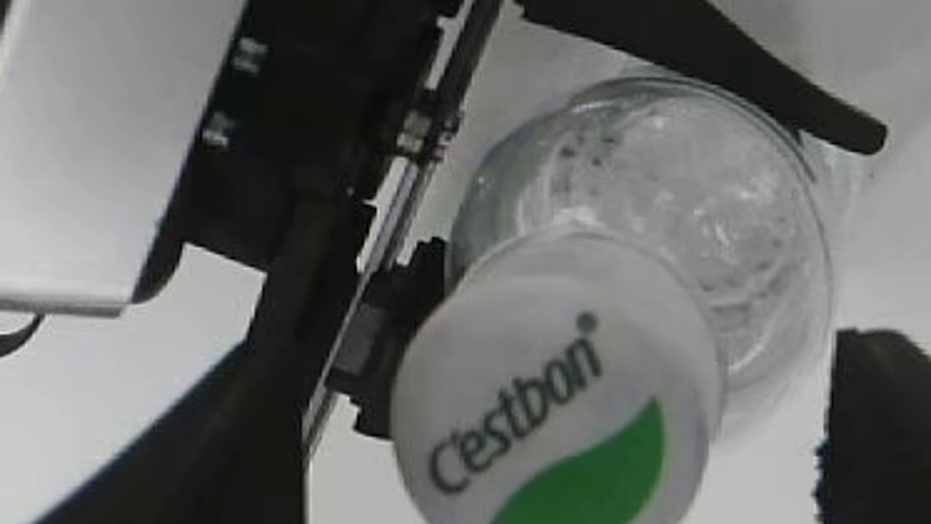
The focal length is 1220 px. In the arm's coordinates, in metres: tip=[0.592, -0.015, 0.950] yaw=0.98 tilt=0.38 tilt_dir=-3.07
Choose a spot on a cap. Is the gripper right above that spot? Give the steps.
Cap: pixel (557, 432)
Spot straight below the gripper: (568, 427)
Gap right in the image ≈ 0.002 m
Gap up in the image ≈ 0.005 m
Image right, in the arm's axes = (cos(yaw), sin(yaw)) = (cos(0.98), sin(0.98)) = (0.557, 0.830)
Image up, in the arm's axes = (-sin(yaw), cos(yaw)) = (-0.830, 0.557)
Move = gap right · image right + gap up · image up = 0.002 · (0.557, 0.830) + 0.005 · (-0.830, 0.557) = (-0.003, 0.004) m
Target = tip + move = (0.592, -0.015) + (-0.003, 0.004) = (0.589, -0.011) m
Distance to move = √((-0.003)² + 0.004²) = 0.005 m
Lined up (within 0.02 m)? 0.005 < 0.02, so yes
